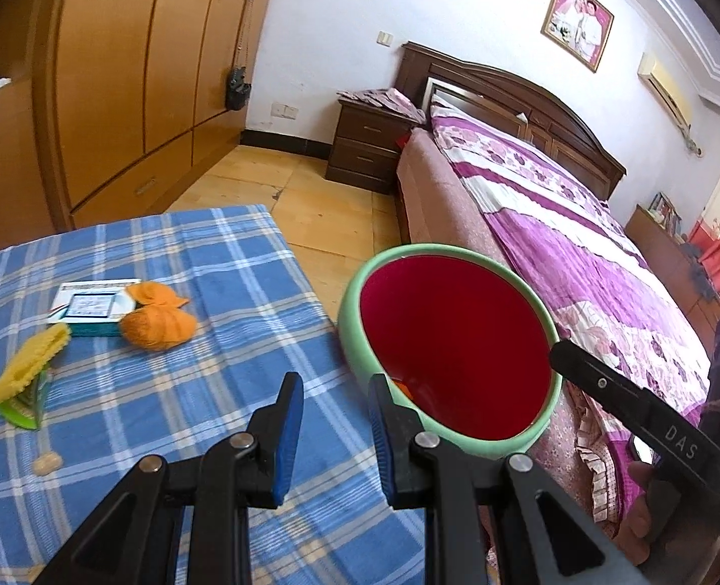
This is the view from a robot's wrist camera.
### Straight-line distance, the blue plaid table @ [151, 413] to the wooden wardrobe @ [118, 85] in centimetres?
Approximately 94.7 centimetres

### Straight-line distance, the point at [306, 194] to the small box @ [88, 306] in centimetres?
Approximately 151.6 centimetres

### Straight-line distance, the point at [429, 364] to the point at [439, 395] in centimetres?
Approximately 5.6 centimetres

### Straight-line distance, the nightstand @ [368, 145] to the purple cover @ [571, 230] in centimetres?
Approximately 117.2 centimetres

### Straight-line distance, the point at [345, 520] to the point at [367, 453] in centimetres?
Approximately 5.2 centimetres

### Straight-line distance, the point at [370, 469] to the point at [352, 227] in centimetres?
Approximately 136.7 centimetres

